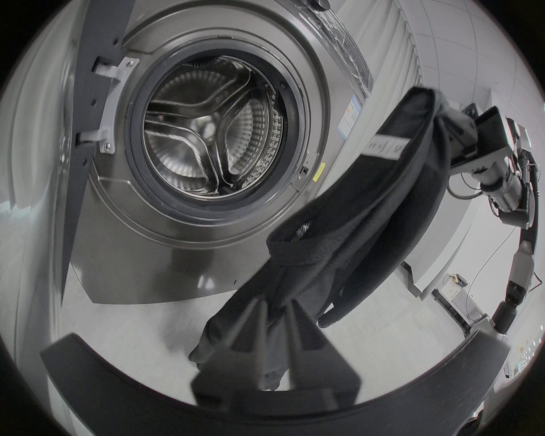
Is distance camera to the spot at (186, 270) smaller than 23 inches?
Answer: Yep
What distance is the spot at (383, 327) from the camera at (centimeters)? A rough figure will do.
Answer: 60
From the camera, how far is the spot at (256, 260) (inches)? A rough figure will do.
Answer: 18
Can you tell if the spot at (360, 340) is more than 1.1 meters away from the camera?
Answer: Nope
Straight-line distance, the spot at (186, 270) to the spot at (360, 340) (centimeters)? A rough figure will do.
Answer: 77
